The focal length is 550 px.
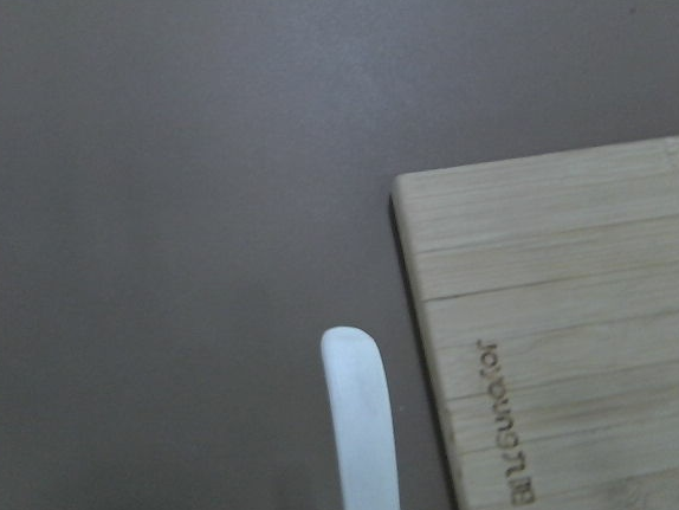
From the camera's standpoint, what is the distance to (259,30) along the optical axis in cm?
29.7

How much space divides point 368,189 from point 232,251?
75 mm

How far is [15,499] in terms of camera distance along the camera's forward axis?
0.767 ft

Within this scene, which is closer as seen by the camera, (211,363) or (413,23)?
(211,363)

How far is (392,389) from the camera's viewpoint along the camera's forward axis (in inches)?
10.04

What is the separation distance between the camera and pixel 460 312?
248 mm

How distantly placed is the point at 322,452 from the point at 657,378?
0.153 metres

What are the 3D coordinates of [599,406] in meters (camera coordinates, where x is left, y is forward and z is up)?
(-0.114, 0.243, -0.066)

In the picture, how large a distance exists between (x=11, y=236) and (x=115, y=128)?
2.88 inches

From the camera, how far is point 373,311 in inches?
10.36

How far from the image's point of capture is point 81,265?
0.260 m

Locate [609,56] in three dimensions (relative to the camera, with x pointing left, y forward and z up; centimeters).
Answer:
(-15.0, 30.7, 11.1)

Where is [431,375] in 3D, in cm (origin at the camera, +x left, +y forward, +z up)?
(-4.1, 24.8, -5.4)

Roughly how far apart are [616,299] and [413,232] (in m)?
0.098

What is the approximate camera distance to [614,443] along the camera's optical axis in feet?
0.786

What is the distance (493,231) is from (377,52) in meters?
0.119

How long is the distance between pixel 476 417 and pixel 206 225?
0.154m

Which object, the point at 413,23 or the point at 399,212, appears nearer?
the point at 399,212

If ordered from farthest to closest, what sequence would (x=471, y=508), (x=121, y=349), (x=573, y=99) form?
(x=573, y=99), (x=121, y=349), (x=471, y=508)

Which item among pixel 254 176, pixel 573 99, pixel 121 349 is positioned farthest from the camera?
pixel 573 99

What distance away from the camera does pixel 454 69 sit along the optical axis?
0.299 metres

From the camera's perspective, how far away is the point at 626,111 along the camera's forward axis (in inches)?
11.77

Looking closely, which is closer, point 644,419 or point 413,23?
point 644,419
